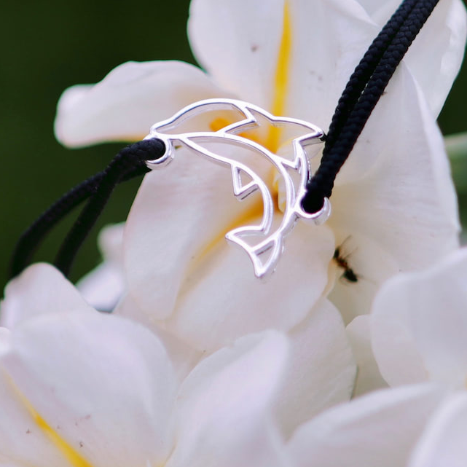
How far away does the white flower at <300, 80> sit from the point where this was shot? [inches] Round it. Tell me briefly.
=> The distance between the lens and the white flower at <300, 80> is 6 in.
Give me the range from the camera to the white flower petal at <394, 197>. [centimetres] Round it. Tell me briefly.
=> The distance between the lens and the white flower petal at <394, 197> is 14 cm.
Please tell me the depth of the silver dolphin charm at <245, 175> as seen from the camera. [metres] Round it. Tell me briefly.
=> From the viewpoint of this photo, the silver dolphin charm at <245, 175> is 0.15 m away.
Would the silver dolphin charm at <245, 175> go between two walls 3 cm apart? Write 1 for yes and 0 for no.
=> 1
